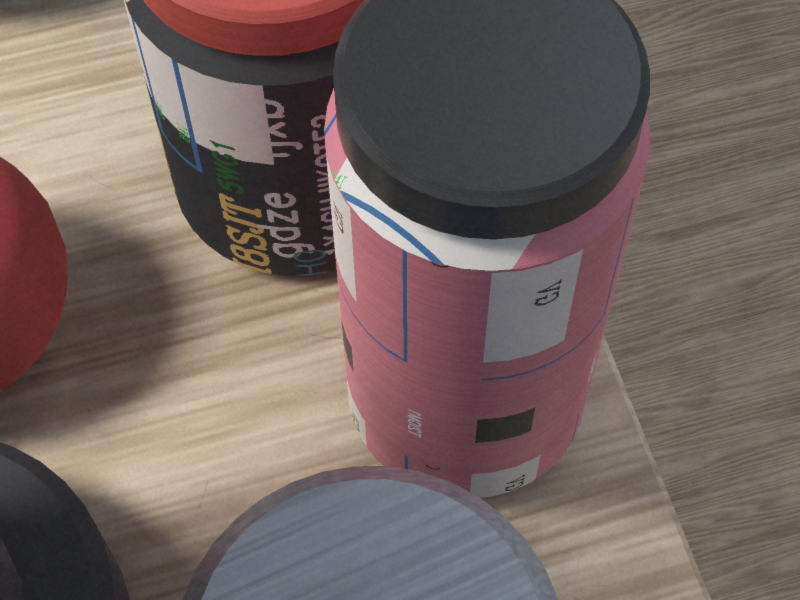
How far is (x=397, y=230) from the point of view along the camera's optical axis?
0.27 metres

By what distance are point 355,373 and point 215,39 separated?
0.09m

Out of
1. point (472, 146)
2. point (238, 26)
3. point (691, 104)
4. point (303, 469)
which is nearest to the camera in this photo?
point (472, 146)

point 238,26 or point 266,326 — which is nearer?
point 238,26

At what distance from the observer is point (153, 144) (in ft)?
1.42

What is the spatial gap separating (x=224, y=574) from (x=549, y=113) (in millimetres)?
98

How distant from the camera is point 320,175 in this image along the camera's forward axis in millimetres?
362

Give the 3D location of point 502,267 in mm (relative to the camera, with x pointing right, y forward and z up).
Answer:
(19, 268, 6)

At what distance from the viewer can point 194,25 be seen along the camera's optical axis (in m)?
0.32

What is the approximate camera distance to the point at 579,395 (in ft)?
1.14

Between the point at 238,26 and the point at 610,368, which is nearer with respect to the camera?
the point at 238,26

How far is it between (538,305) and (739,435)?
96.8 centimetres

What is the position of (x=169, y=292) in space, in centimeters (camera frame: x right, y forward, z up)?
(-6.5, 40.9, 0.2)

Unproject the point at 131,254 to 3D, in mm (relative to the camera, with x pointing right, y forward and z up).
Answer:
(-76, 415, 13)

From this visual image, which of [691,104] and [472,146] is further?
[691,104]

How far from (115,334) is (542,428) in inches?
5.04

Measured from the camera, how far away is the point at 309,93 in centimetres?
33.2

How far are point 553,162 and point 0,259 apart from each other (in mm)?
156

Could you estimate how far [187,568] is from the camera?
371 millimetres

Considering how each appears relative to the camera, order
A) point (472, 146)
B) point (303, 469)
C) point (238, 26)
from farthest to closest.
point (303, 469)
point (238, 26)
point (472, 146)

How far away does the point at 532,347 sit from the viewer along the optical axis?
300 mm

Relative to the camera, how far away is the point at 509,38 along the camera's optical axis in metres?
0.27
